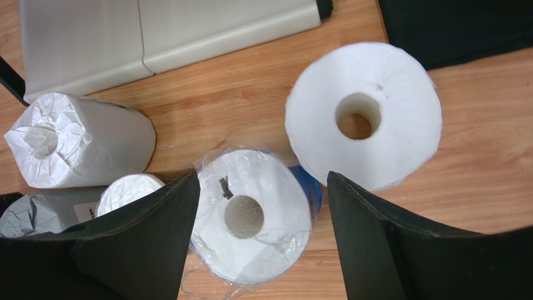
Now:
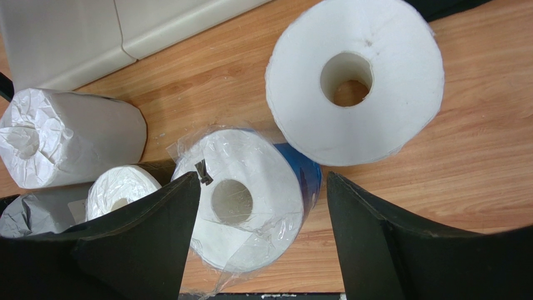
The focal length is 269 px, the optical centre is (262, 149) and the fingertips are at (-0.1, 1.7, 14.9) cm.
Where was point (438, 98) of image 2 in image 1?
[436, 141]
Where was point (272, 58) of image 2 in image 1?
[293, 90]
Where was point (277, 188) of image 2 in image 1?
[289, 207]
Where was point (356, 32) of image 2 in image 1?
[369, 77]
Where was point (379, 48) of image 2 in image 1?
[389, 93]
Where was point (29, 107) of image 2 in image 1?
[51, 110]
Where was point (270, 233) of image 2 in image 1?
[283, 248]
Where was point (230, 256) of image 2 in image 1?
[243, 268]
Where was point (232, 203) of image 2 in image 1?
[249, 218]
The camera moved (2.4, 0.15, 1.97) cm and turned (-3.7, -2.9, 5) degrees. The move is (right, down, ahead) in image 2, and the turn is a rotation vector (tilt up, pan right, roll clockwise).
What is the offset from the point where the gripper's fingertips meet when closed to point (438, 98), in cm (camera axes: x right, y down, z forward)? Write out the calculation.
In image 1: (436, 141)
Lens distortion: small
Corrected for the turn = (436, 141) rotated by (3.7, 2.9, -5) degrees = (455, 107)
Parallax in x = 455 - 438 = 17 px
Pixels from centre = 455 - 262 = 193 px
Depth = (focal length · move right - pixels from centre · move ahead) / parallax = (269 · 2.4 - 193 · 1.97) / 17 = (645.6 - 380.21) / 17 = 265.39 / 17 = 15.6 cm
Right of the camera = (x - centre x) · depth / focal length = (438 - 262) · 15.6 / 269 = 10.2 cm
Down from the camera = (y - centre y) · depth / focal length = (98 - 149) · 15.6 / 269 = -3.0 cm
Offset = (right, down, depth) - fingertips = (10.2, -3.0, 15.6) - (-0.1, 1.7, 14.9) = (10.3, -4.7, 0.7) cm
Between the fingers? no
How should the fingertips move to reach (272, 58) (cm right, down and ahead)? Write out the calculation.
In image 1: (293, 90)
Lens distortion: small
Corrected for the turn = (293, 90) rotated by (3.7, 2.9, -5) degrees = (301, 68)
Parallax in x = 301 - 272 = 29 px
Pixels from centre = 301 - 262 = 39 px
Depth = (focal length · move right - pixels from centre · move ahead) / parallax = (269 · 2.4 - 39 · 1.97) / 29 = (645.6 - 76.83) / 29 = 568.77 / 29 = 19.6 cm
Right of the camera = (x - centre x) · depth / focal length = (272 - 262) · 19.6 / 269 = 0.7 cm
Down from the camera = (y - centre y) · depth / focal length = (58 - 149) · 19.6 / 269 = -6.6 cm
Offset = (right, down, depth) - fingertips = (0.7, -6.6, 19.6) - (-0.1, 1.7, 14.9) = (0.8, -8.3, 4.7) cm
Between the fingers? no
